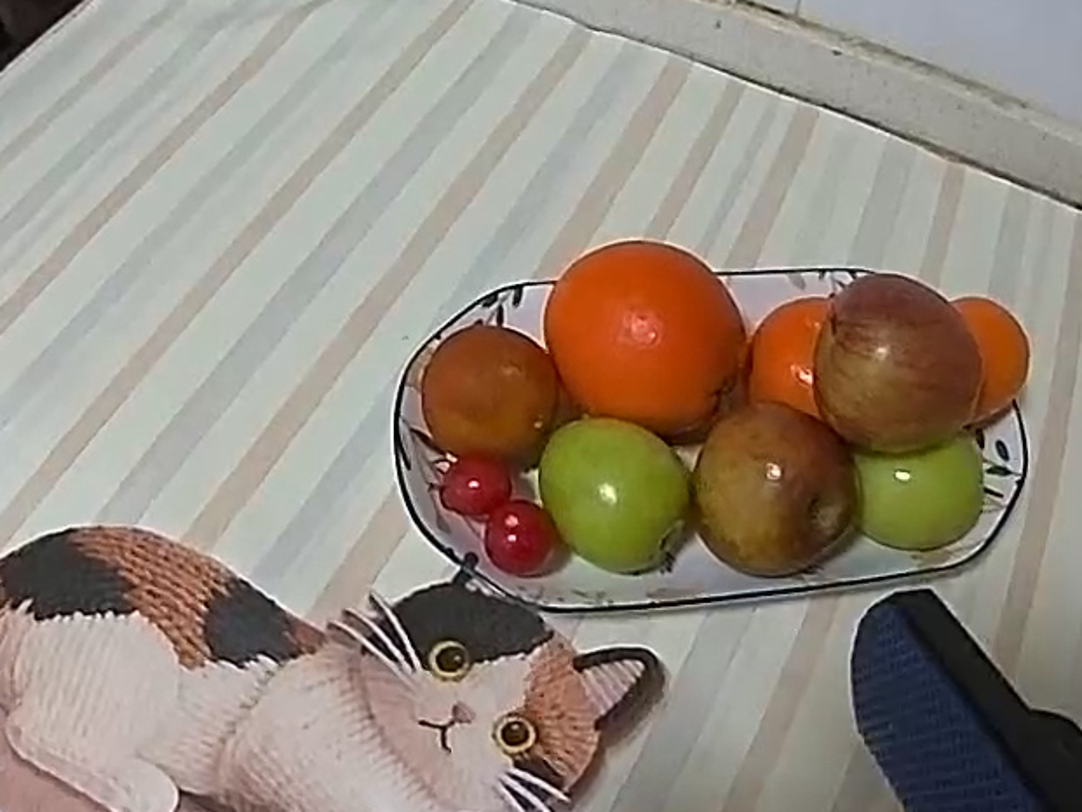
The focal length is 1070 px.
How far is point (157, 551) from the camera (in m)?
0.42
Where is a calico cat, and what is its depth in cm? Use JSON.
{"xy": [147, 680], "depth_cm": 38.8}
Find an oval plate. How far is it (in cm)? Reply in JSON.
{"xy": [689, 577], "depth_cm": 39.4}
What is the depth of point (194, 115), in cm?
59.7
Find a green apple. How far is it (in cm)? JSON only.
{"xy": [612, 483], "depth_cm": 37.9}
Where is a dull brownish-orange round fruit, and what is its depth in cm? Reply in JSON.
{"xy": [486, 389], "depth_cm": 40.1}
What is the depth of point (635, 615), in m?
0.40
